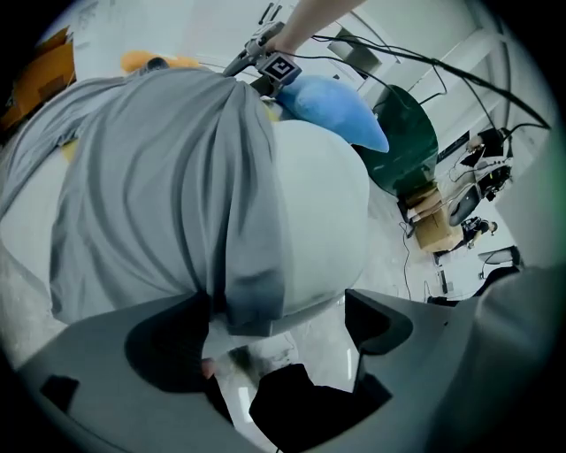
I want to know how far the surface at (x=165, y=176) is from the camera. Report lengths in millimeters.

The depth is 80 mm.

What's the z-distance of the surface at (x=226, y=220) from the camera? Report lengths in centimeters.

10 cm from the camera.

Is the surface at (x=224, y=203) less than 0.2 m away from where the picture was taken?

yes

